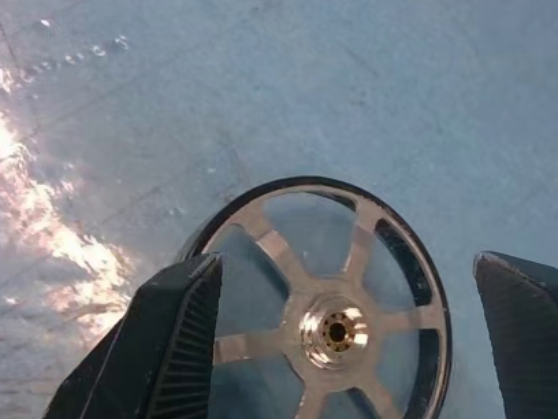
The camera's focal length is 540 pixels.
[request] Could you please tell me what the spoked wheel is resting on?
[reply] A blue-grey surface
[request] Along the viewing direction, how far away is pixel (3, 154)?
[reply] 6.0 inches
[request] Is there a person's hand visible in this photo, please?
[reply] No, there is no hand in view.
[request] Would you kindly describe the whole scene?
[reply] A metallic spoked wheel with a dark rim lies on a scuffed blue-grey surface. Two dark, ridged gripper fingers reach in from the lower left and the right edge. Bright light reflects off the surface on the left side.
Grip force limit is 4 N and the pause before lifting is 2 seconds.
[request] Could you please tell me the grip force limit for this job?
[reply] 4 N
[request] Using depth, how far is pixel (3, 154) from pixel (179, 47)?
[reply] 2.6 inches
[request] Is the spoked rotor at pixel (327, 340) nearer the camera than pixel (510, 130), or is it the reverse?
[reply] the spoked rotor at pixel (327, 340)
